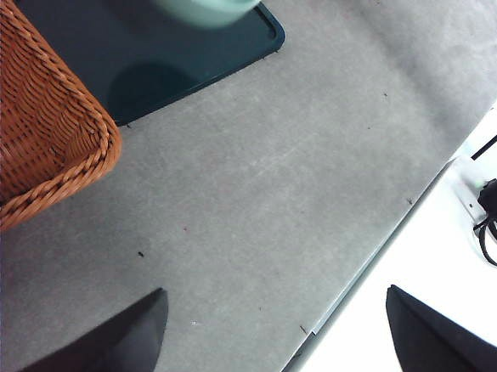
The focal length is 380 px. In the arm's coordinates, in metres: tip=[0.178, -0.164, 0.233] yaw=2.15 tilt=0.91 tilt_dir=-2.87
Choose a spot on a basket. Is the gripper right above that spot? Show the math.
Basket: pixel (59, 138)
Where the gripper would land: (180, 365)
Offset right in the image ≈ -0.118 m
Offset up in the image ≈ 0.158 m
Image right, in the arm's axes = (cos(yaw), sin(yaw)) = (cos(2.15), sin(2.15)) = (-0.547, 0.837)
Image up, in the arm's axes = (-sin(yaw), cos(yaw)) = (-0.837, -0.547)
Move = offset right × image right + offset up × image up = -0.118 × (-0.547, 0.837) + 0.158 × (-0.837, -0.547) = (-0.068, -0.185) m
New position = tip + move = (0.178, -0.164) + (-0.068, -0.185) = (0.110, -0.349) m
Length of the move = √((-0.068)² + (-0.185)²) = 0.197 m
Lined up (within 0.02 m)? 0.197 ≥ 0.02, so no
